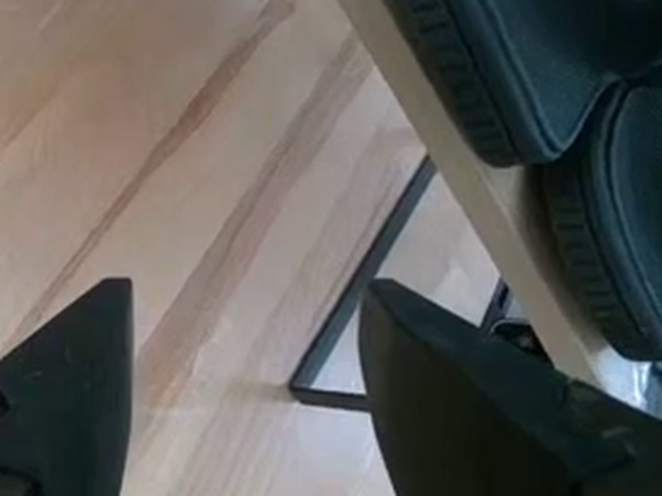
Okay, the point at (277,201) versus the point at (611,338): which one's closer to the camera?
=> The point at (611,338) is closer.
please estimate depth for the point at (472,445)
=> Roughly 8.0 cm from the viewpoint.
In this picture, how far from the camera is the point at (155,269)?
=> Around 30.8 cm.
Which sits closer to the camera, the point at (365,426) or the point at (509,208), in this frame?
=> That would be the point at (509,208).
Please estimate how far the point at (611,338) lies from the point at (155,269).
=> approx 16.3 cm
